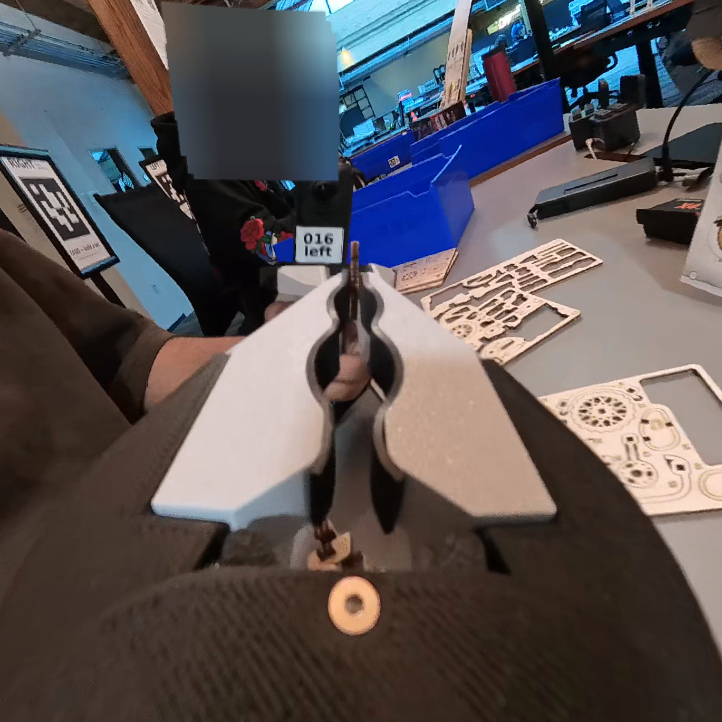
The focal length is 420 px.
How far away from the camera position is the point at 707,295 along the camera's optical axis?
0.948 ft

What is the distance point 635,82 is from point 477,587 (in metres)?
0.78

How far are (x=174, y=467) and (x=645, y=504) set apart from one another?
0.682 feet

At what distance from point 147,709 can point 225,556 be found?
1.7 cm

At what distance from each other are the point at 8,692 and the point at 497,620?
0.179 feet

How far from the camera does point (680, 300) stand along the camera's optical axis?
0.30 metres

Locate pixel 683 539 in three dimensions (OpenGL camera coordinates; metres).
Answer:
(0.132, -0.070, -0.186)

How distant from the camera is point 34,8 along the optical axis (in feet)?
11.98

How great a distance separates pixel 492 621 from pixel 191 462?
5.0 centimetres

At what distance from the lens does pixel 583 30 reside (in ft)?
12.92

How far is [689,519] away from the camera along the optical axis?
190 millimetres

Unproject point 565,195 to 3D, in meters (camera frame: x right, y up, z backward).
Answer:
(0.248, 0.205, -0.496)

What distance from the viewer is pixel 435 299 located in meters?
0.47

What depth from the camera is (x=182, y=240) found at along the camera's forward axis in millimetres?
1321

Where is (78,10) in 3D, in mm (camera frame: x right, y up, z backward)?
(-2994, 3735, -4032)

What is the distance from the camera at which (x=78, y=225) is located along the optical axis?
100.1 cm

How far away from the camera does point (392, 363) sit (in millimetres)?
98

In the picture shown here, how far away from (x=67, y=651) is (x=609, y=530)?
0.230 feet
